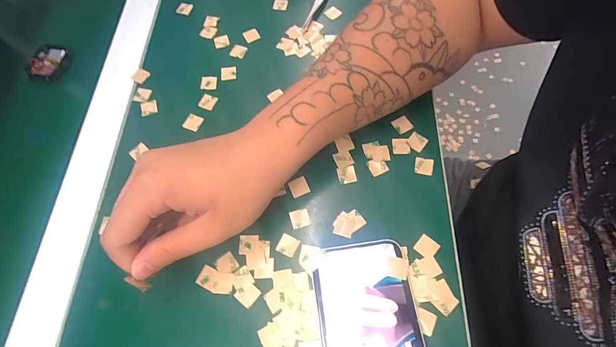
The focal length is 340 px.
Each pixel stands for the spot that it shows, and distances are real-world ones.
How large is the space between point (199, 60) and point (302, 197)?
19.1 cm

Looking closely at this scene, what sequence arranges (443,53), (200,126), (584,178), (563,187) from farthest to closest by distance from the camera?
1. (200,126)
2. (443,53)
3. (563,187)
4. (584,178)

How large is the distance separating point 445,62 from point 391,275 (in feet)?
0.586

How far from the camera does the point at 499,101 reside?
3.754 ft

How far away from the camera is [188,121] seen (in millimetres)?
328

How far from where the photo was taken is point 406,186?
11.22 inches

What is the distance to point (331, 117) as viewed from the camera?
9.89 inches

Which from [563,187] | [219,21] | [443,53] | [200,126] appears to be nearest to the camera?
[563,187]

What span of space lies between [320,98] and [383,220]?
11.0cm

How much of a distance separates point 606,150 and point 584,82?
5.3 cm

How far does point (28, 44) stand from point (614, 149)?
3.339 ft

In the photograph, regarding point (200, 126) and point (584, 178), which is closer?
point (584, 178)

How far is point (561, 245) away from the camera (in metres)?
0.232

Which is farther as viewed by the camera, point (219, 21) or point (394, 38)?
point (219, 21)

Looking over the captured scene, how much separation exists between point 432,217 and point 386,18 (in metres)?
0.163

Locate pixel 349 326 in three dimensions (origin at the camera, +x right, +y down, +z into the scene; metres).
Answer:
(0.030, 0.108, 0.240)

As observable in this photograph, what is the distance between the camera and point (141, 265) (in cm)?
22.0

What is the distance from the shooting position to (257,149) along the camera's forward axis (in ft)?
0.759

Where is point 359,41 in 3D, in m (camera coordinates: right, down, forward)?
(0.041, -0.105, 0.265)

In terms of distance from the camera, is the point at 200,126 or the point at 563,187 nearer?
the point at 563,187

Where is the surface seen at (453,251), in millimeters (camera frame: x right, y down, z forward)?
(114, 61, 262)

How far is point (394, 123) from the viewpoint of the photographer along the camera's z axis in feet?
1.019

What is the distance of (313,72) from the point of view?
0.264m
